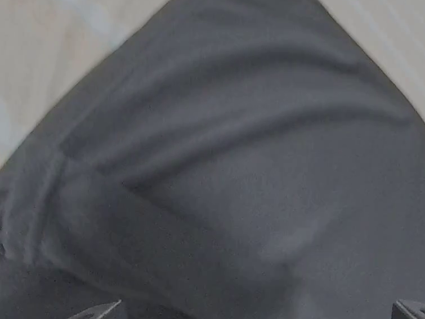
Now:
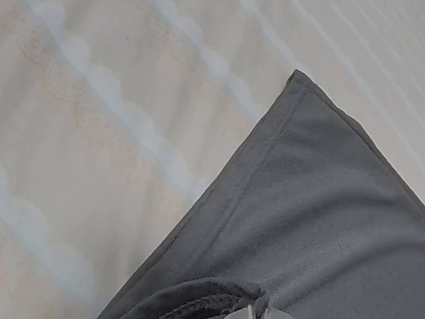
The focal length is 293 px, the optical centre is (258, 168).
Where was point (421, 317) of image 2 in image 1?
[395, 193]
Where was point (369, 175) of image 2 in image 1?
[323, 39]
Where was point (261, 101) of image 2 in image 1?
out of view
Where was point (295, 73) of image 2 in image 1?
out of view
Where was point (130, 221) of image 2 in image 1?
[48, 64]
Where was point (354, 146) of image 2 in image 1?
[303, 8]
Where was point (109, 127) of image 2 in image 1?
out of view
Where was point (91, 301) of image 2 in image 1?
[6, 139]
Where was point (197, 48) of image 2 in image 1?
out of view
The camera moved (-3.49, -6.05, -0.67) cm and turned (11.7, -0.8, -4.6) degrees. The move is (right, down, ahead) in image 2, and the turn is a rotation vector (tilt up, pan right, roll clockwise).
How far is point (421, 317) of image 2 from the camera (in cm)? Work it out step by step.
Same point in image 1: (395, 193)
Lens distortion: too large to triangulate
Depth ≈ 23.6 cm
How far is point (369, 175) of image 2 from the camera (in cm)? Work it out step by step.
Same point in image 1: (323, 39)
Lens distortion: too large to triangulate
Depth ≈ 24.8 cm
